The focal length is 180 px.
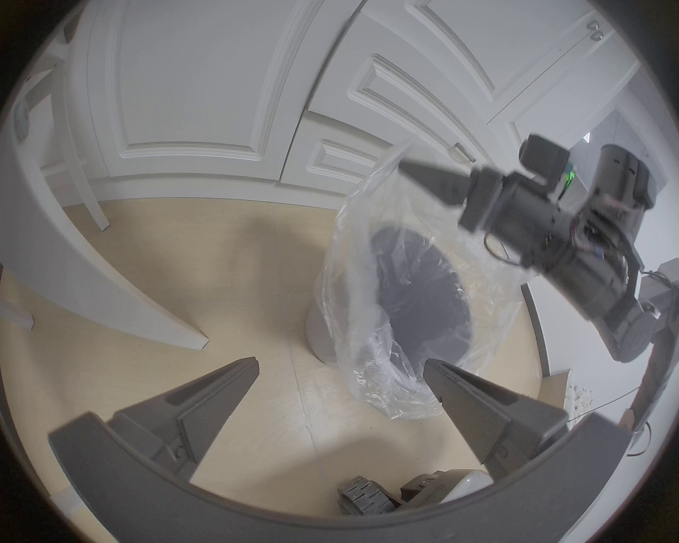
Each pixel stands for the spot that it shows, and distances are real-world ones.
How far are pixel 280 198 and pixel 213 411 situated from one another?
48.7 cm

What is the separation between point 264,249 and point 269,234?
4.4 centimetres

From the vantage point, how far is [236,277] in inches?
13.73

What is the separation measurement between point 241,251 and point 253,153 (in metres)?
0.207

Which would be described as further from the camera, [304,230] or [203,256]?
[304,230]

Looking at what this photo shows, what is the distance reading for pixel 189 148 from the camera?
0.243 meters

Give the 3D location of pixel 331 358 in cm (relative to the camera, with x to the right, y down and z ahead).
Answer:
(-1.5, 16.0, 31.6)

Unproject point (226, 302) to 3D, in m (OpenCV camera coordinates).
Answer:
(-0.220, 0.061, 0.321)

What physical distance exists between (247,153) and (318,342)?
0.393 metres

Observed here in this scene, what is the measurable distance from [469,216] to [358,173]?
368mm

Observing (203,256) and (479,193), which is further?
(203,256)

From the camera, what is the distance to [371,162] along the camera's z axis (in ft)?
1.304

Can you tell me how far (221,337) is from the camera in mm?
292

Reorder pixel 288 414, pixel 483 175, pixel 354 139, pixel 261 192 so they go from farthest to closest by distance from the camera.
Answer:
pixel 261 192 → pixel 354 139 → pixel 288 414 → pixel 483 175

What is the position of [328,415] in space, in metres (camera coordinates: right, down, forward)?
(-0.022, 0.291, 0.312)

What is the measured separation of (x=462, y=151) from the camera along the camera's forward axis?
1.188 feet

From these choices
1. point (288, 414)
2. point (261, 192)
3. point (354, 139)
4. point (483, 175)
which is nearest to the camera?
point (483, 175)

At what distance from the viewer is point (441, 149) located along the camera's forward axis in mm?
358

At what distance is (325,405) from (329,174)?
0.511 meters

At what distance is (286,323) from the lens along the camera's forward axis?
360 mm

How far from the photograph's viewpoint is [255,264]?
37.8cm

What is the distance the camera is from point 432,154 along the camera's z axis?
37.0 centimetres

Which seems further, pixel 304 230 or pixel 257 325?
pixel 304 230
